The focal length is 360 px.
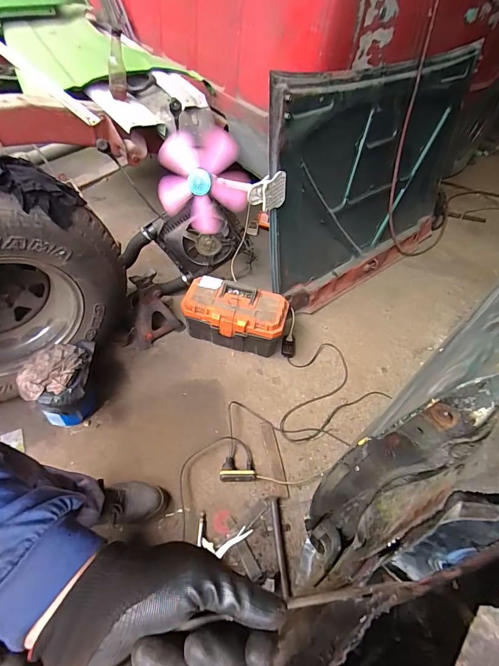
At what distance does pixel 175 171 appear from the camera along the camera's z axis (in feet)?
3.71

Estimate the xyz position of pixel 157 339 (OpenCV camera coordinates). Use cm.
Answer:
(-37.4, 2.6, 146.2)

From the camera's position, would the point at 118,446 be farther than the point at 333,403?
No

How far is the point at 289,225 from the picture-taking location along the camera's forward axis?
145.5cm

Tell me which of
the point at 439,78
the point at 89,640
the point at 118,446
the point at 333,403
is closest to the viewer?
the point at 89,640

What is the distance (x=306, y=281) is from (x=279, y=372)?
19.15 inches

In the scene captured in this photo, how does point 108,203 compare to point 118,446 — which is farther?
point 108,203

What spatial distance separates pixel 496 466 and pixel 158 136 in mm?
1443

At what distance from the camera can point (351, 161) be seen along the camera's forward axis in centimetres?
146.7

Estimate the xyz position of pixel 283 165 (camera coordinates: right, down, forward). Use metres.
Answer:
(0.116, -0.566, 1.217)

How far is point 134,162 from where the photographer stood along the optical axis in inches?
54.43

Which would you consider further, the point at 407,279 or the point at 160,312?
the point at 407,279

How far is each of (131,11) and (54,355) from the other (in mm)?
1715

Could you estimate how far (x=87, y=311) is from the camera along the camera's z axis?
1175 millimetres

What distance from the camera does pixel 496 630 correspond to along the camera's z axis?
0.506ft

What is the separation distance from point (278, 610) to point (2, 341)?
121.6 cm

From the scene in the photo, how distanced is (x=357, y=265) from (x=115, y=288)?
115.4 cm

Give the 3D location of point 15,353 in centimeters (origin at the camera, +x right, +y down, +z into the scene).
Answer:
(-74.2, 6.5, 114.1)

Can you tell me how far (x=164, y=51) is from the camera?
1.74 metres

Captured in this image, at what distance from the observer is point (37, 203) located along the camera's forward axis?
879mm

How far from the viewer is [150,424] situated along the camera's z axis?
126.1cm

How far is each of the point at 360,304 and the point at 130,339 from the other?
3.568ft

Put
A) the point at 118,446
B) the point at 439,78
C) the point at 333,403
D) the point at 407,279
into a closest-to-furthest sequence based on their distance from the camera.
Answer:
1. the point at 118,446
2. the point at 333,403
3. the point at 439,78
4. the point at 407,279
